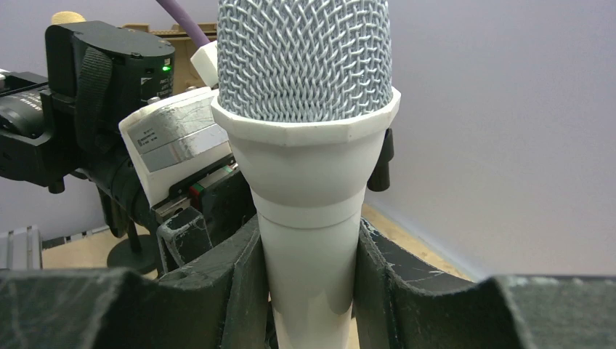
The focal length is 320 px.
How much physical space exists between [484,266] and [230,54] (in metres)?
0.735

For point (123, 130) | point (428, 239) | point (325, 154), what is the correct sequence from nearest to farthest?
point (325, 154) → point (123, 130) → point (428, 239)

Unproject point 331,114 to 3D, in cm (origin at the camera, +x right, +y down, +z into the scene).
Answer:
(0.4, -1.5, 7.3)

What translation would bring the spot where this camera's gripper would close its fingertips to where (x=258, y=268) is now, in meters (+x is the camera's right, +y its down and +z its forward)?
(-0.018, 0.007, -0.033)

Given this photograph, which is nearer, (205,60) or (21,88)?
(205,60)

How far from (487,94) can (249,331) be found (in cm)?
60.1

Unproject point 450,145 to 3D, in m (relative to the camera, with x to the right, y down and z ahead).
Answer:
(0.283, -0.070, 0.650)

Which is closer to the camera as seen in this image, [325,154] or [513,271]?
[325,154]

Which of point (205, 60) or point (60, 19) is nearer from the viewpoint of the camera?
point (205, 60)

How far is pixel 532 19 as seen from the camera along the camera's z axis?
481 millimetres

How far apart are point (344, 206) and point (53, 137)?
227mm

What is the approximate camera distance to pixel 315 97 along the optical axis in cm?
7.2

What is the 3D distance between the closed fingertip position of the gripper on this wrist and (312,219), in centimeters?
6.0

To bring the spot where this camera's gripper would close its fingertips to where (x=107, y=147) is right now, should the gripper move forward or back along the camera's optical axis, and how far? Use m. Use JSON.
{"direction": "forward", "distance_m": 0.066}

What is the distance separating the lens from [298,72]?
7.0 centimetres

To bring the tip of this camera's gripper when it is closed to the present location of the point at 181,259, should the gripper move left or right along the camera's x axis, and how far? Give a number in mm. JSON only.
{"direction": "left", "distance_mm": 65}

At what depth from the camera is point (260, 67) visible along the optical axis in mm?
72

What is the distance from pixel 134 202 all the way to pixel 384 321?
0.188 m

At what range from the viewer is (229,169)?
0.646 ft

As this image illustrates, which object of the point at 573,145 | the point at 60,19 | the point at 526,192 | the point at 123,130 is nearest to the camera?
the point at 123,130

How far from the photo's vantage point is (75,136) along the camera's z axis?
8.93 inches

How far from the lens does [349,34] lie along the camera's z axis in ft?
0.230

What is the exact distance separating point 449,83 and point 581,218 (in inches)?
12.60

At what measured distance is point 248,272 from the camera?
101mm

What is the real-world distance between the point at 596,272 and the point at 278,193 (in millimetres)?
644

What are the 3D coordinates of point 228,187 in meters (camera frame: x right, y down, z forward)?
(-0.052, 0.005, 0.193)

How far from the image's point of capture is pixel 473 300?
40 mm
